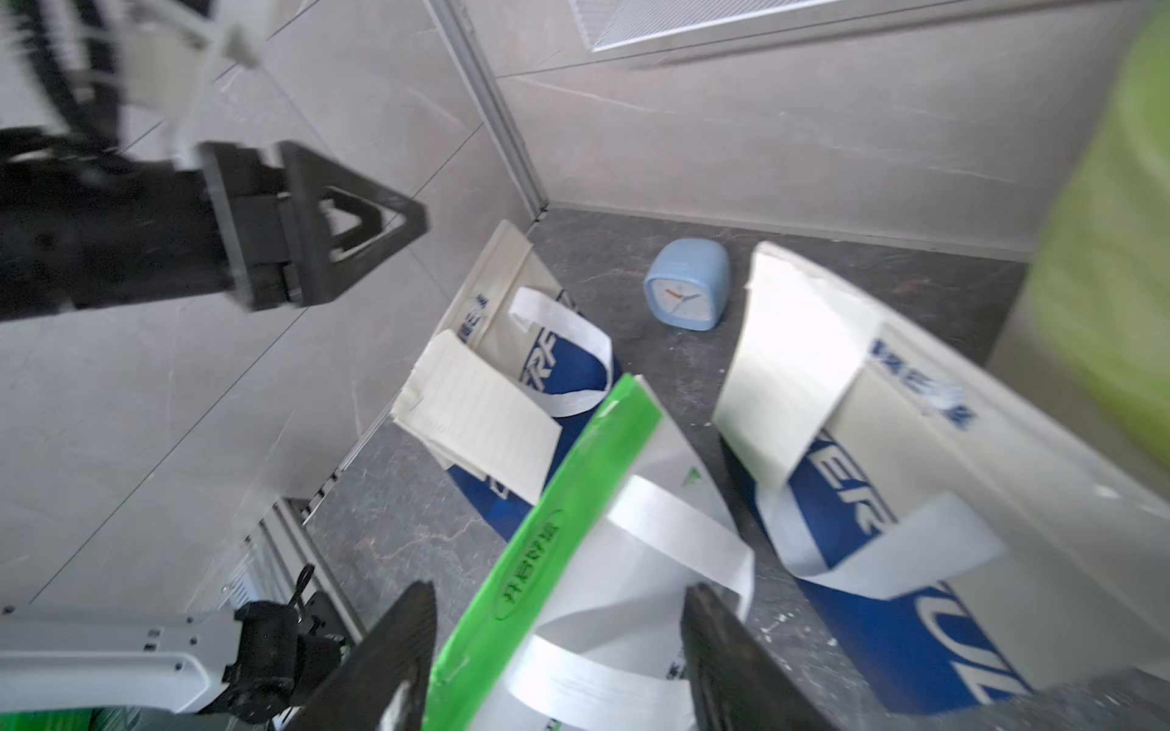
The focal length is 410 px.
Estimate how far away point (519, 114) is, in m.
0.77
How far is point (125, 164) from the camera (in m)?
0.16
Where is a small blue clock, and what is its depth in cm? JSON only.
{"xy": [688, 280], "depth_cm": 47.3}
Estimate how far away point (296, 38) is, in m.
0.54
